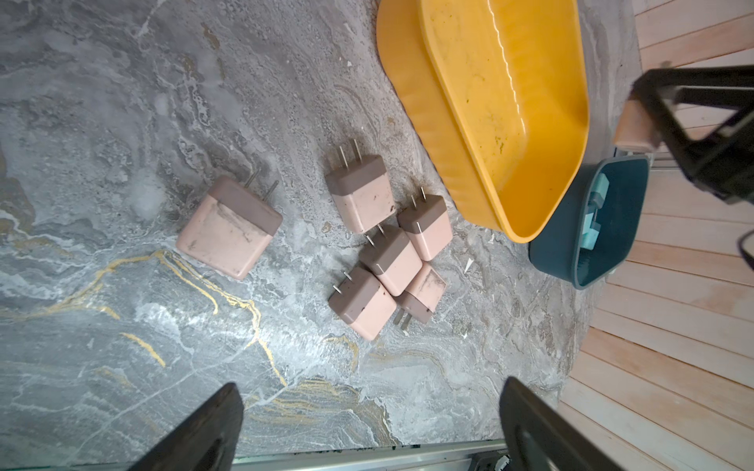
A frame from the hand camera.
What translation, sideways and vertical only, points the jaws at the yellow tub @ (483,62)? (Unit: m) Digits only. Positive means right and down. 0.111, -0.117
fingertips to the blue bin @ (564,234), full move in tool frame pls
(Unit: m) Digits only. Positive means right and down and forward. 0.248, 0.057, 0.242
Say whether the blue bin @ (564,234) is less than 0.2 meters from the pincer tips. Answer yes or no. No.
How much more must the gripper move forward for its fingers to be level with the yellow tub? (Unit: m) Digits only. 0.243
